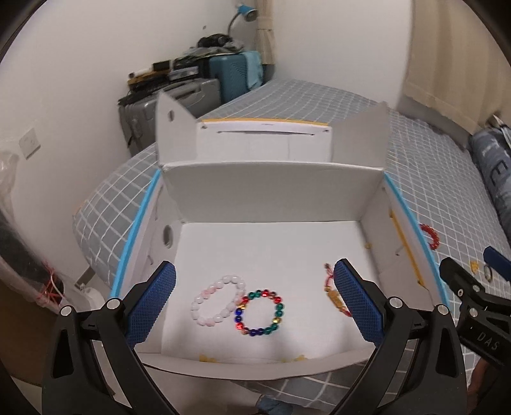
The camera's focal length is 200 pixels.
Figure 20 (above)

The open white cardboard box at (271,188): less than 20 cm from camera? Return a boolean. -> false
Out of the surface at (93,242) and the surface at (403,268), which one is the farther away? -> The more distant is the surface at (93,242).
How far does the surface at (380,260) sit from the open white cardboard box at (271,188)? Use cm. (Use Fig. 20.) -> Best guess: 21.1 cm.
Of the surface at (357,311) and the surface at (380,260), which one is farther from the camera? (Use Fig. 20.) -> The surface at (380,260) is more distant.
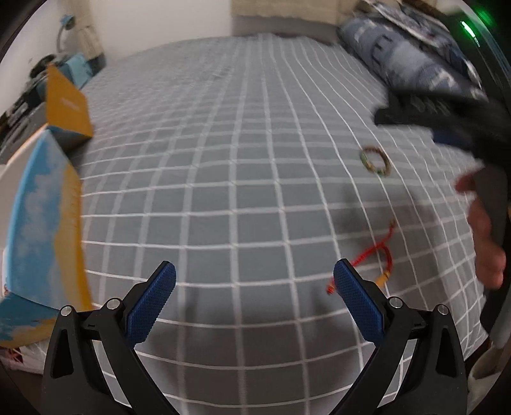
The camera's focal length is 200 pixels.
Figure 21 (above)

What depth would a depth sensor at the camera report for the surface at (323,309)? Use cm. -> Maybe 14.9 cm.
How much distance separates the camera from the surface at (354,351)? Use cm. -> Looks like 12.1 cm.
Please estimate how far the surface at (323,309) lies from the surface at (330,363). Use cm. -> Estimated: 5.2 cm.
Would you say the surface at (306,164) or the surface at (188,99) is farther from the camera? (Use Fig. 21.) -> That would be the surface at (188,99).
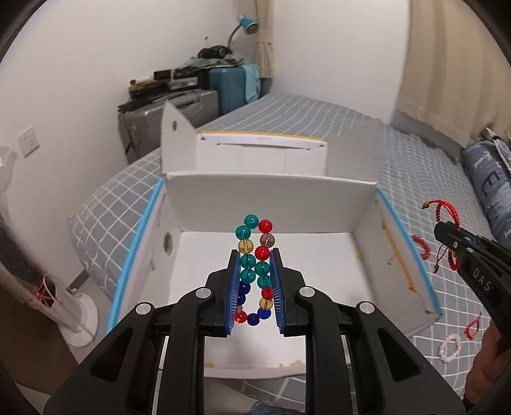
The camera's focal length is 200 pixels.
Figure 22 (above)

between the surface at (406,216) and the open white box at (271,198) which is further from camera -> The surface at (406,216).
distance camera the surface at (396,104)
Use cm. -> Roughly 80.1 cm from the viewpoint.
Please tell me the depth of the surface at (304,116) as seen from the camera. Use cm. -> Estimated at 92.4 cm.
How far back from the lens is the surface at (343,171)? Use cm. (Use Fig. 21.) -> It's roughly 24.1 cm from the lens.
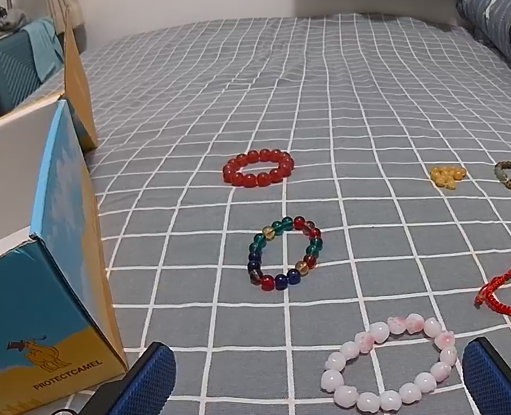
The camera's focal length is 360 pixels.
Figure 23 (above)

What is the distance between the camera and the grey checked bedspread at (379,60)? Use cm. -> About 79.6 cm from the camera.
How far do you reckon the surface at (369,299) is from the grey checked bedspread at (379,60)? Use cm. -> Best guess: 75.3 cm.
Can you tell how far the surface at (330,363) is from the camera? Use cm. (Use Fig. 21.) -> Estimated at 11.7 cm.
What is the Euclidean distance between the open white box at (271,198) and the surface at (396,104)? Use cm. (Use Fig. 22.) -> Straight line: 112.8 cm.
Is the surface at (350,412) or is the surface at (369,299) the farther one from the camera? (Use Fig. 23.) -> The surface at (369,299) is farther.
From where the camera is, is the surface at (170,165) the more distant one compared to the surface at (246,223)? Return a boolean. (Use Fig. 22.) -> true
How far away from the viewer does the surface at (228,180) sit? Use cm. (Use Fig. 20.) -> Maybe 26.7 cm.
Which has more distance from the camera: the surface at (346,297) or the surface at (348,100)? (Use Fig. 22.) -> Farther: the surface at (348,100)
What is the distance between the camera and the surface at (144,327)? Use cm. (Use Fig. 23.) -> I'd say 23.1 cm.
